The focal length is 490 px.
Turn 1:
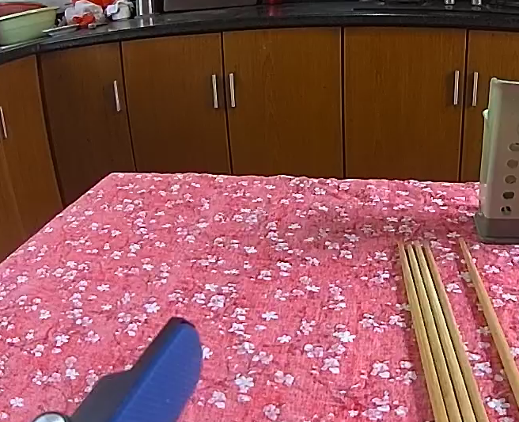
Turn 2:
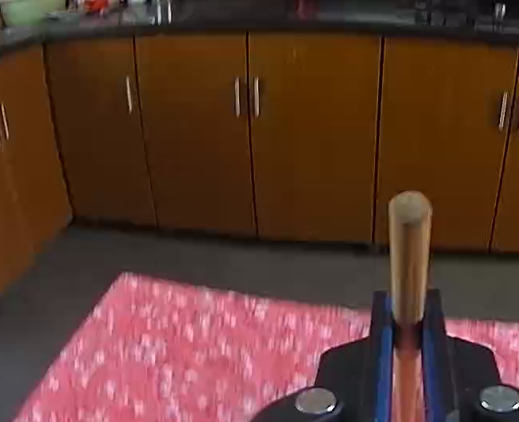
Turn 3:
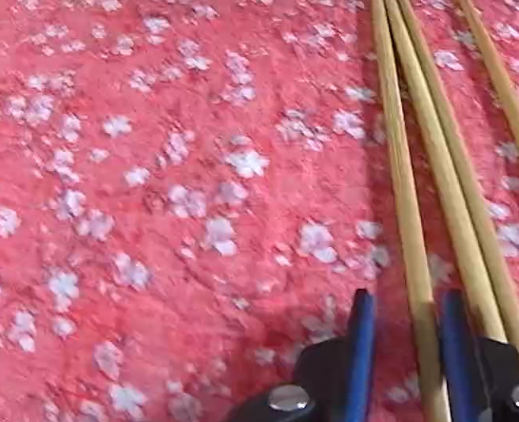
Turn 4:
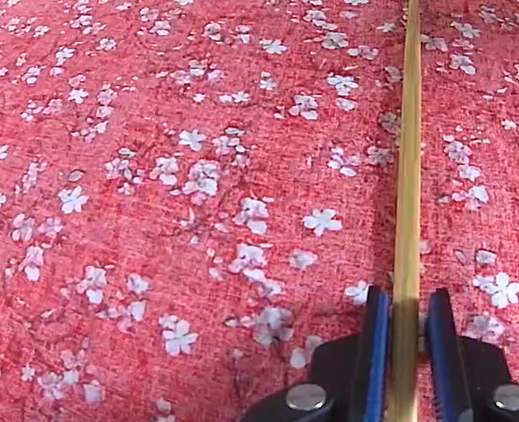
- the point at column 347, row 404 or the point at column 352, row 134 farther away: the point at column 352, row 134
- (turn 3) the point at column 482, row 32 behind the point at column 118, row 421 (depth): 2.5 inches
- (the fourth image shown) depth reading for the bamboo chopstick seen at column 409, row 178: 5.7 inches
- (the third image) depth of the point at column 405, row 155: 6.0 inches
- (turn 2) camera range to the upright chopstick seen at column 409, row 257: 3.6 inches
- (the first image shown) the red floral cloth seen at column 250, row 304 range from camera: 13.6 inches
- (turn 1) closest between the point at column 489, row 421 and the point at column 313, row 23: the point at column 489, row 421
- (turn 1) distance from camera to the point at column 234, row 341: 12.2 inches
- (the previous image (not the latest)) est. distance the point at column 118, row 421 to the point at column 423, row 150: 5.0 inches
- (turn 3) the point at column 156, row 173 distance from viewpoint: 6.4 inches
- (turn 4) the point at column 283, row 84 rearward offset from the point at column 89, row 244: 1.3 inches
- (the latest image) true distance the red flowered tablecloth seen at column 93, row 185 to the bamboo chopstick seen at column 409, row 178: 4.3 inches
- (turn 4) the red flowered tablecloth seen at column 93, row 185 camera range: 6.7 inches
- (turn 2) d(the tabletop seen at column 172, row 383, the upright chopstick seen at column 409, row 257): 13.1 inches
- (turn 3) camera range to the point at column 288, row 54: 7.5 inches
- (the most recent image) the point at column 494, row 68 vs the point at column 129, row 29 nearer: the point at column 494, row 68
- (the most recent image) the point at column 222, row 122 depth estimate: 7.0 inches
